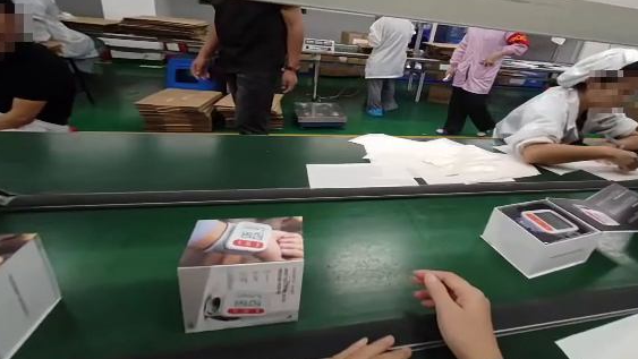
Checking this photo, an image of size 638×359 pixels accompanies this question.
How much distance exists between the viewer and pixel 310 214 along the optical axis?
0.735 metres

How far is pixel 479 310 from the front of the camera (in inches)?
16.39

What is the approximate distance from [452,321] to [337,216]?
1.149 ft

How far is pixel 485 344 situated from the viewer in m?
0.395

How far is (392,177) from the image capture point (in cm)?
81.2

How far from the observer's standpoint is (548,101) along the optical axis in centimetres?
99.6

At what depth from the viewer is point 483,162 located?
0.913 m

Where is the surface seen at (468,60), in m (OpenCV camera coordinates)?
(1.240, -1.300, 2.625)

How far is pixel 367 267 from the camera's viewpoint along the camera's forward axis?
22.75 inches

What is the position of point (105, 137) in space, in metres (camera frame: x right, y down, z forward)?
(-1.032, -0.300, 1.987)

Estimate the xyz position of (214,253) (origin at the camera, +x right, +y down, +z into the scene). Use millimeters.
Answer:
(-101, 97, 426)

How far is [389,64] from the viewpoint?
122.29 inches

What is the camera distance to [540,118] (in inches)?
38.33

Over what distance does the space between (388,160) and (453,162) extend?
6.89 inches
